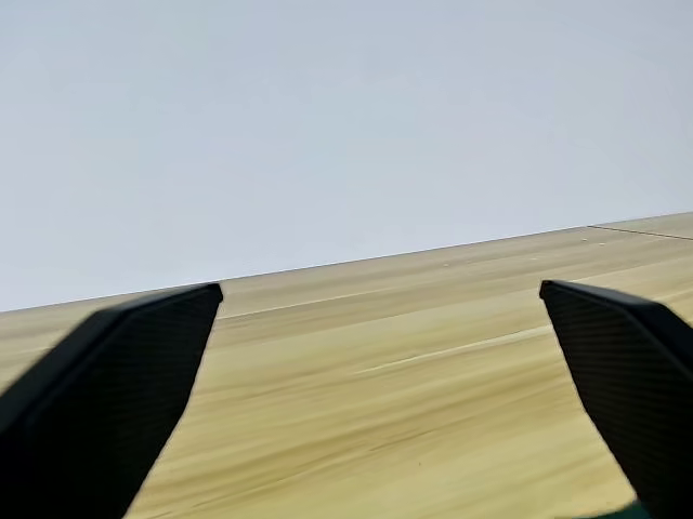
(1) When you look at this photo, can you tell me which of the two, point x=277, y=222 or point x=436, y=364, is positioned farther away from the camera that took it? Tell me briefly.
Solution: Depth comparison of point x=277, y=222 and point x=436, y=364: the farther is point x=277, y=222.
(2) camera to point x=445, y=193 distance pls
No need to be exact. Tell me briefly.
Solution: Seen from the camera, point x=445, y=193 lies at a depth of 71 cm.
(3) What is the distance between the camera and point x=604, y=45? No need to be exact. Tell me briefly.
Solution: The z-distance from the camera to point x=604, y=45 is 69 cm.
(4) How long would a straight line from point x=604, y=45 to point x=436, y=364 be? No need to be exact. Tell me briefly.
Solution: distance from point x=604, y=45 to point x=436, y=364 is roughly 82 cm
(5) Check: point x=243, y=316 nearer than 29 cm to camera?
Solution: No
